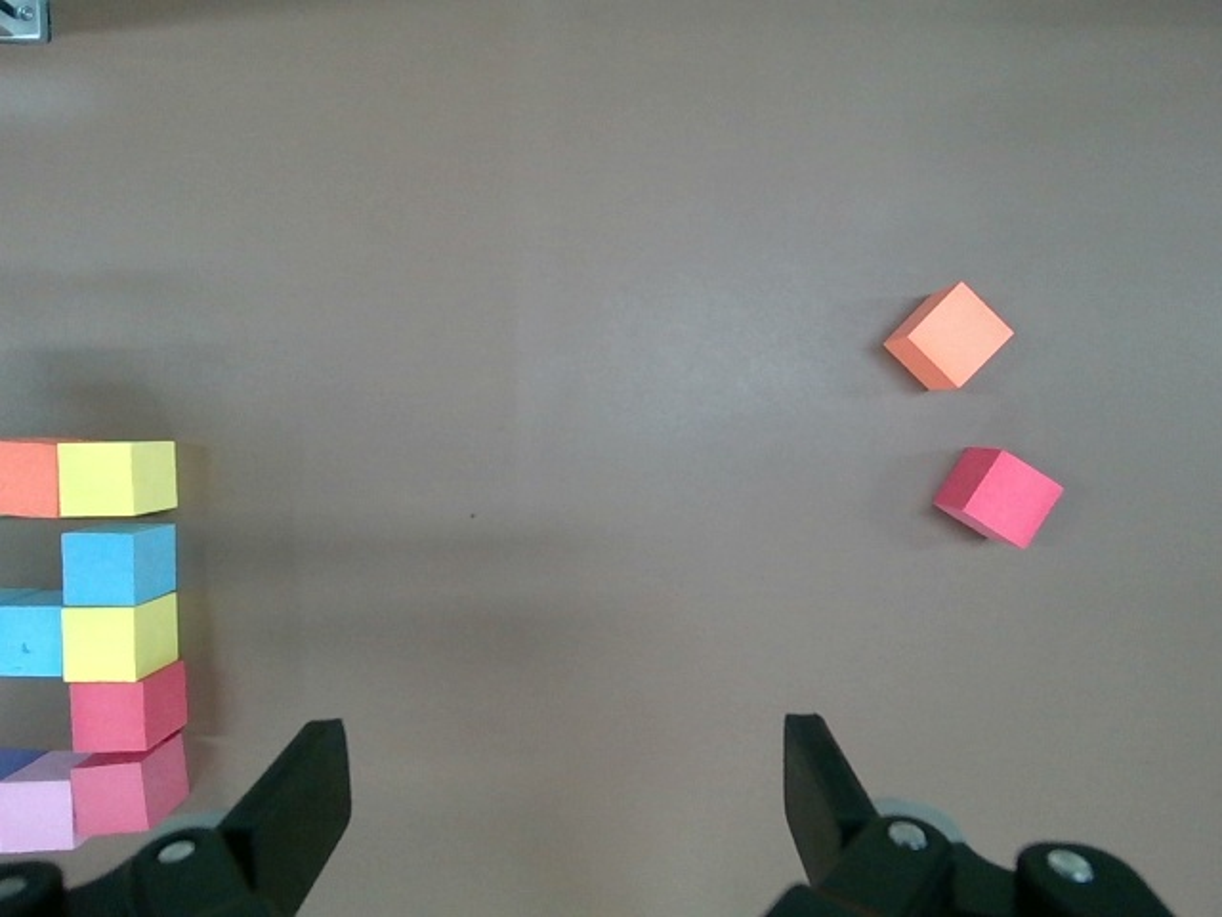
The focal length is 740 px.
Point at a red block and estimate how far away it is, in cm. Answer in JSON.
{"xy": [117, 715], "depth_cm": 61.1}
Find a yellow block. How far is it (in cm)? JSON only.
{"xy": [111, 644], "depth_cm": 60.5}
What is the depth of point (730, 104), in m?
0.639
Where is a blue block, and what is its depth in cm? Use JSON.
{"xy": [117, 562], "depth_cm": 60.4}
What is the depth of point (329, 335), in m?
0.652
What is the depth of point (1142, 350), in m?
0.650
